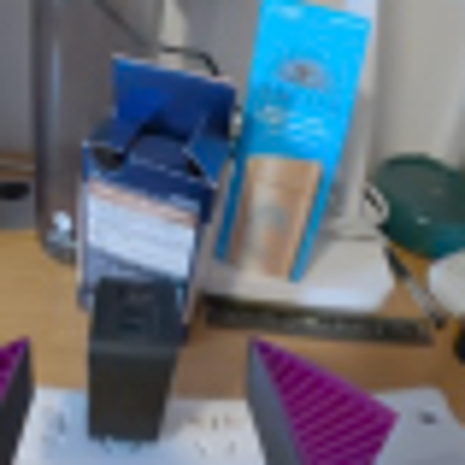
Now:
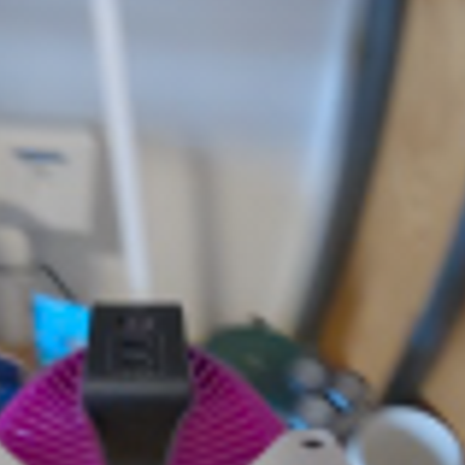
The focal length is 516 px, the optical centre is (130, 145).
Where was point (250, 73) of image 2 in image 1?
out of view
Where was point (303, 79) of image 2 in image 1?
out of view
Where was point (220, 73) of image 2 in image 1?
out of view
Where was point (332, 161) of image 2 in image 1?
out of view
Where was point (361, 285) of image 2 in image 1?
out of view
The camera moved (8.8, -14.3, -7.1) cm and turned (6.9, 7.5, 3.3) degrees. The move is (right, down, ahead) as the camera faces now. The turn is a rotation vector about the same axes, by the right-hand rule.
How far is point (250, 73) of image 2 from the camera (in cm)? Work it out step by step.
In image 1: out of view, so can't triangulate
Depth by eye ≈ 47.1 cm
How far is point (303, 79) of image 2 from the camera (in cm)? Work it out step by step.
In image 1: out of view, so can't triangulate
Depth by eye ≈ 48.0 cm
